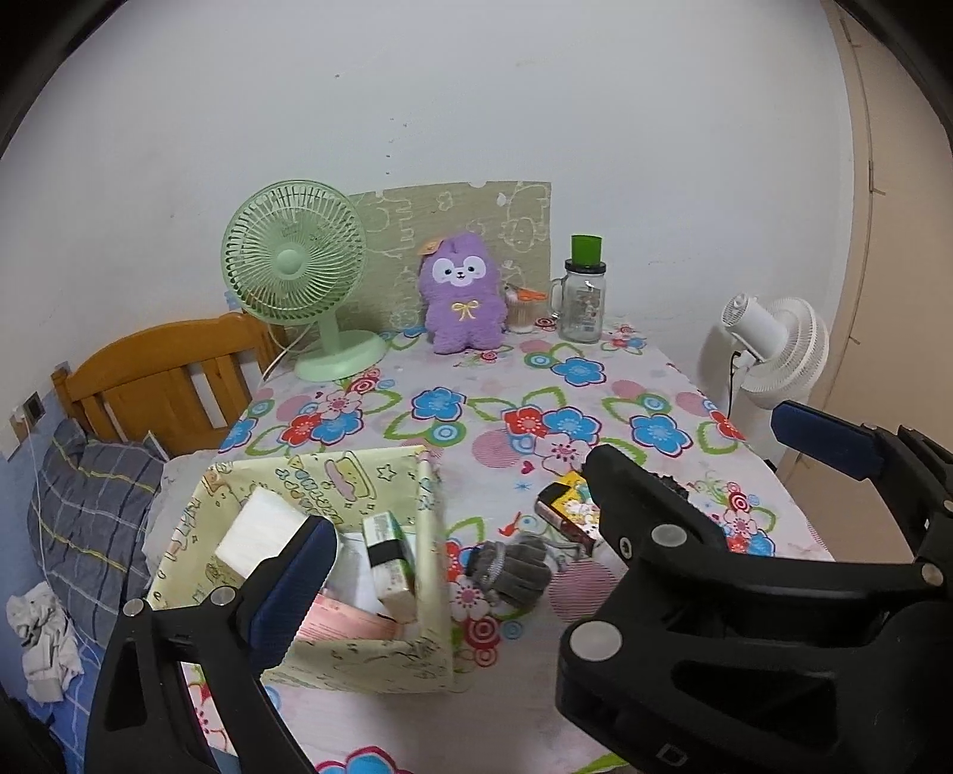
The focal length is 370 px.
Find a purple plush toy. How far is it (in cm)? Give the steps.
Location: (458, 283)
Opposite edges: (425, 299), (498, 287)
Span in pixels = √((498 − 425)² + (299 − 287)²) = 74 px
Real span ≈ 12.7 cm
Depth = focal length × real span ÷ span in pixels = 370 × 12.7 ÷ 74 = 63.5 cm
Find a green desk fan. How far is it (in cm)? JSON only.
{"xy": [292, 246], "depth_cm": 39.7}
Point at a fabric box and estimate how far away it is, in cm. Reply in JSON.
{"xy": [342, 487], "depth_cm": 27.0}
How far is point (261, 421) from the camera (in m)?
0.475
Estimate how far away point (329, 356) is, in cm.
59.1
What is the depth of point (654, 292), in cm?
73.2
